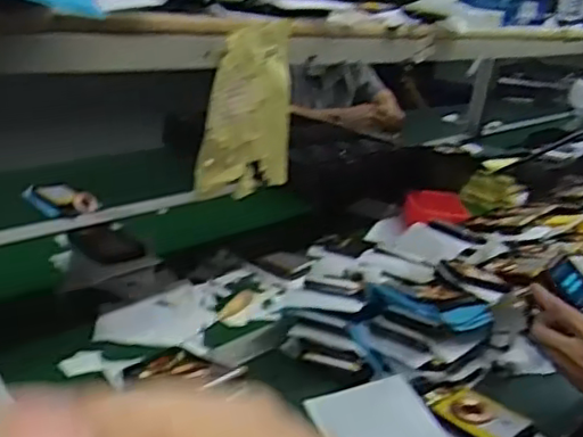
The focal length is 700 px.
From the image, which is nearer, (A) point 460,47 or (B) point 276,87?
(B) point 276,87

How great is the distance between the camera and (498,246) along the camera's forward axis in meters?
1.108

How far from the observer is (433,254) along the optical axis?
1.065 m

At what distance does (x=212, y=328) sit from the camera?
0.899 meters

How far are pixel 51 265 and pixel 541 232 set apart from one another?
29.61 inches

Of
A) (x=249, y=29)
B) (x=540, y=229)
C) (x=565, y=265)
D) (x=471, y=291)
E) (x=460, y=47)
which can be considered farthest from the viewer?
(x=540, y=229)

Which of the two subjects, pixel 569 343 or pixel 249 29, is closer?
pixel 249 29

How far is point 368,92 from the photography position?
7.605 feet

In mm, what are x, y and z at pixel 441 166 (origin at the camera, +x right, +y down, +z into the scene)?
(350, -124, 1721)

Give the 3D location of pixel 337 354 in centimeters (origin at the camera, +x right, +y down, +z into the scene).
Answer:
(5.0, 15.5, 82.3)

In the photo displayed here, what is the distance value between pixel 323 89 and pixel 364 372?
1.546m

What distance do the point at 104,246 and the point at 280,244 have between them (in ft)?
1.323

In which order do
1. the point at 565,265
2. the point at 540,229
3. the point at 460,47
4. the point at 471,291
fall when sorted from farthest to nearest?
the point at 540,229, the point at 460,47, the point at 471,291, the point at 565,265

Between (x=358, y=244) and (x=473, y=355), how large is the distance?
388 mm

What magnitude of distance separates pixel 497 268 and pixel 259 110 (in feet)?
1.502

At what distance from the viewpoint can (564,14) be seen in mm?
2021

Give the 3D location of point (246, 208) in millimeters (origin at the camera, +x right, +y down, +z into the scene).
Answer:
(-81, -17, 1239)

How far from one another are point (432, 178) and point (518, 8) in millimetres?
503

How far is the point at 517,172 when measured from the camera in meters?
0.814

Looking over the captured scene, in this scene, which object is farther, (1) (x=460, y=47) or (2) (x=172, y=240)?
(1) (x=460, y=47)

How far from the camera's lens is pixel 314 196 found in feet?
4.275

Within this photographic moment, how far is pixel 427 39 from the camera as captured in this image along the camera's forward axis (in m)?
0.980

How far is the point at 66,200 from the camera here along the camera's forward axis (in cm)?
119.8
